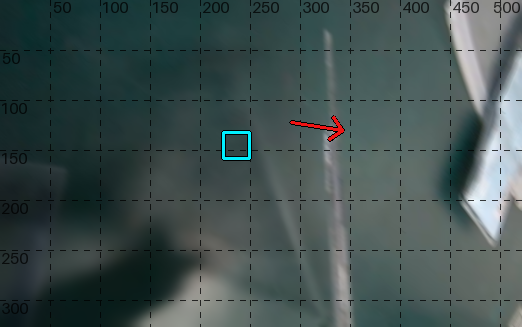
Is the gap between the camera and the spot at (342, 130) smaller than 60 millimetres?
No

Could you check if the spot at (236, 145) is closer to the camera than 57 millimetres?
No

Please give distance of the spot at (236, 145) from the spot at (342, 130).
approx 45 millimetres

